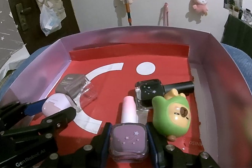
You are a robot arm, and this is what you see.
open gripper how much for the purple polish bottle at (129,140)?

Approximately 3.3 centimetres

